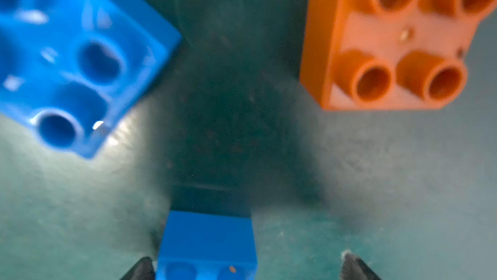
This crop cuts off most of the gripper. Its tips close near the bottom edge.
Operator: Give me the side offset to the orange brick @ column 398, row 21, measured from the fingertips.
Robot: 3.2 centimeters to the right
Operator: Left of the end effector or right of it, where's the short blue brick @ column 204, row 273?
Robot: Left
